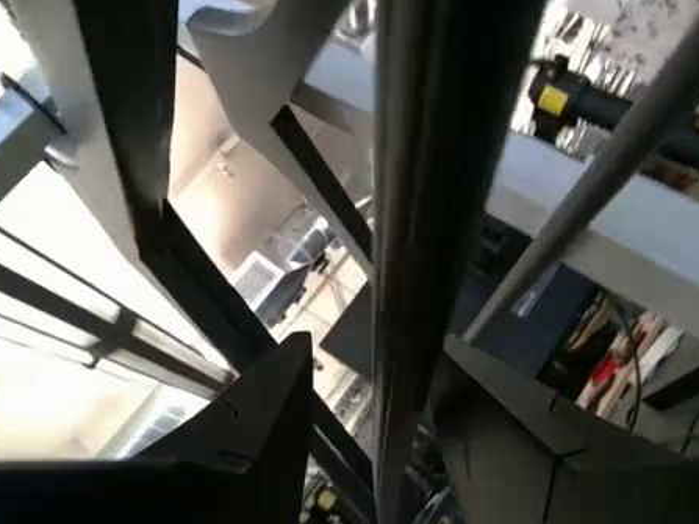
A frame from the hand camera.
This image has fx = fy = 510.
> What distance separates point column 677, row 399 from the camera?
0.632 m.
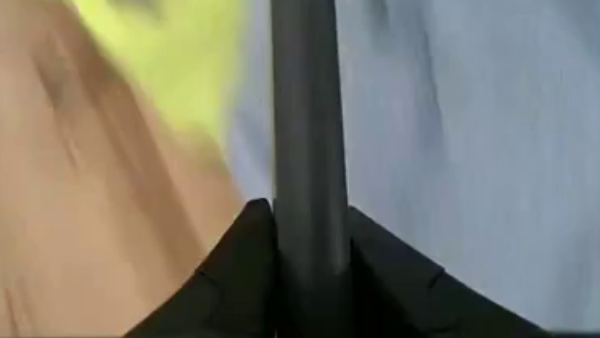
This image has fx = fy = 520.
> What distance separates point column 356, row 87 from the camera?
0.214 m.
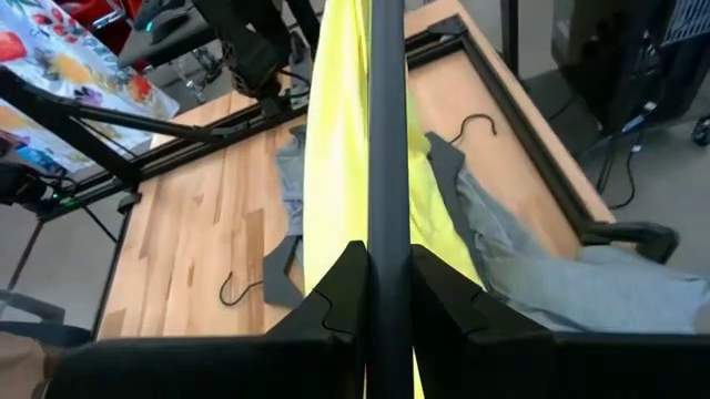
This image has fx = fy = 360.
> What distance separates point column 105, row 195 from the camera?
0.800 m.
